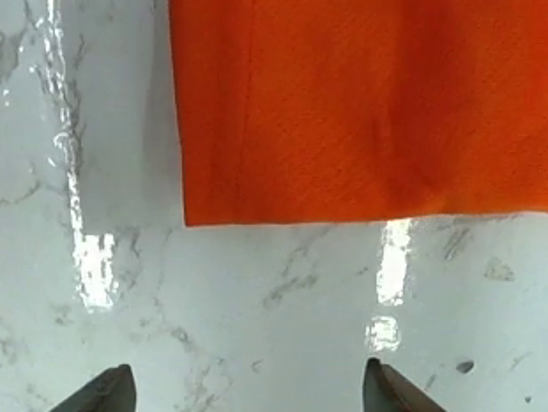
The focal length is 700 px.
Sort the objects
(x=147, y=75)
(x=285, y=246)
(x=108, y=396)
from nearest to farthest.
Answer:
(x=108, y=396), (x=147, y=75), (x=285, y=246)

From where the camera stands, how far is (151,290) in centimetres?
19.1

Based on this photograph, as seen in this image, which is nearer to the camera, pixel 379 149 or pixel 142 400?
pixel 379 149

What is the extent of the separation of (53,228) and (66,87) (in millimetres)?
37

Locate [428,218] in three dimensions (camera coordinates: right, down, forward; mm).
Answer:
(42, 4, 194)

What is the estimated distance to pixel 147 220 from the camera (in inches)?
7.22

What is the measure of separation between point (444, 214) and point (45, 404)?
127 millimetres

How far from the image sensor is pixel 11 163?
0.173 meters

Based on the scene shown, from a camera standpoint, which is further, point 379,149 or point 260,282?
point 260,282

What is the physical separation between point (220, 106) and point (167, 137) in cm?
1.8

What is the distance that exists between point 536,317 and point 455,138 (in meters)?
0.072

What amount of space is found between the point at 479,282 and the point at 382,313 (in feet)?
0.098

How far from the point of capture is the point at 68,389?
19.9cm

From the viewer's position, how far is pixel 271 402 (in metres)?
0.209

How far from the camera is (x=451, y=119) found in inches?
6.76

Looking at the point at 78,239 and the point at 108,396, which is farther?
the point at 78,239

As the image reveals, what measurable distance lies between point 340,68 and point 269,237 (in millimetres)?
49

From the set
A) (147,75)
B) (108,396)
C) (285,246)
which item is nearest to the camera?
(108,396)

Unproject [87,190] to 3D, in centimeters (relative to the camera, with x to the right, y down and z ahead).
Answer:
(-4.8, -0.4, 17.8)

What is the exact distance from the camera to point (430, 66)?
0.555 ft

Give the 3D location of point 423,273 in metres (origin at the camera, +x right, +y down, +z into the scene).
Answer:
(0.043, 0.019, 0.200)

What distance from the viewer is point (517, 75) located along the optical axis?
0.562ft

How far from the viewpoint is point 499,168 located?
176 mm
